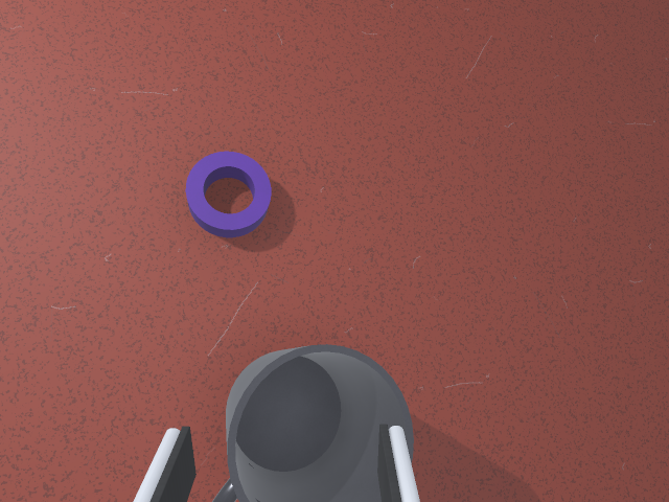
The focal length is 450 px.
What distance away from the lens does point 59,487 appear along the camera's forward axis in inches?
9.54

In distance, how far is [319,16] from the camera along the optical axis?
1.159 feet

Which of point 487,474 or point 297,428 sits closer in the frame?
point 297,428

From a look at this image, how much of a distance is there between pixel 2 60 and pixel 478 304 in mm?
361

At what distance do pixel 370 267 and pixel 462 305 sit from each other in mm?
74

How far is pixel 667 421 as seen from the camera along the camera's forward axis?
343 mm

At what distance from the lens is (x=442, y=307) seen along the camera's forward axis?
32.0 cm

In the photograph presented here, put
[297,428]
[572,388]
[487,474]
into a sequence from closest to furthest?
1. [297,428]
2. [487,474]
3. [572,388]

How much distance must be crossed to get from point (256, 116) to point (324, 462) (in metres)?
0.233

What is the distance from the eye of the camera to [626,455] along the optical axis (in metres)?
0.328

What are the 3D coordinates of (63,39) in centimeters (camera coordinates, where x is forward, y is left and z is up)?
(30.0, 18.2, 14.2)

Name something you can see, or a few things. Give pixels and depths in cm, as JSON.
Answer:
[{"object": "mug", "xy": [309, 427], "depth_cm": 27.6}]

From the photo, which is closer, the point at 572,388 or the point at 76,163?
the point at 76,163

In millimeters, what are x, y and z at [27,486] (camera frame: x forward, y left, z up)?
(239, 164, -126)

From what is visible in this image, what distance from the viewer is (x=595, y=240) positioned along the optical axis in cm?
36.7

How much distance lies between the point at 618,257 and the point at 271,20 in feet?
1.106

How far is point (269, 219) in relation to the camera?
0.305 m

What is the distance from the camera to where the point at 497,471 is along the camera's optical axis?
302 mm
